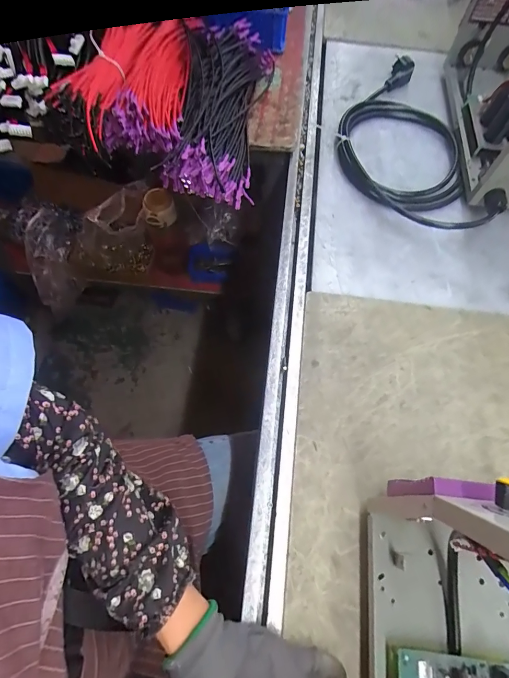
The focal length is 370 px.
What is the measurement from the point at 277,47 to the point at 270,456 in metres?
0.804

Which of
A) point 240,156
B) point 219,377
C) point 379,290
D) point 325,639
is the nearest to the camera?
point 325,639

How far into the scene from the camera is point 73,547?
328 mm

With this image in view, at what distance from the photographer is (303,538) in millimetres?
378

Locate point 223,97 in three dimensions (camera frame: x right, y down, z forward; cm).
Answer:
(-5.0, -39.7, 60.2)

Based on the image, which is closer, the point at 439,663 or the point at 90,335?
the point at 439,663

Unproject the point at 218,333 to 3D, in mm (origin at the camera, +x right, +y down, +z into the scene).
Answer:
(-124, -19, 1253)

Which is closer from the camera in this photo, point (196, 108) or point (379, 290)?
point (379, 290)

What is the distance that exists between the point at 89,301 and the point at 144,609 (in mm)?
1143

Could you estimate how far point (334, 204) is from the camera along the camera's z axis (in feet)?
1.846

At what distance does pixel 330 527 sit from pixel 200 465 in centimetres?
19.5

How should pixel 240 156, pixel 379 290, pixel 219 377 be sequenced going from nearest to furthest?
pixel 379 290 → pixel 240 156 → pixel 219 377

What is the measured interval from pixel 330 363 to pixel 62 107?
51.0cm

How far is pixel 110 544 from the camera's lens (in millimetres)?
313

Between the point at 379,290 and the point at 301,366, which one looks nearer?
the point at 301,366

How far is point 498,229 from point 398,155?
0.677ft

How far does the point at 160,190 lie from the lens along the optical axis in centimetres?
84.5

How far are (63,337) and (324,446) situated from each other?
1.170m

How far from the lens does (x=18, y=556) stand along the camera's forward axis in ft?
0.684

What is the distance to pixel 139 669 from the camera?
448mm

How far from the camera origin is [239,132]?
601 mm

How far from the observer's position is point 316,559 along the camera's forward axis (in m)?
0.370

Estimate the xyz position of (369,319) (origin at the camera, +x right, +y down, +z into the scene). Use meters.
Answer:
(0.152, -0.025, 0.483)
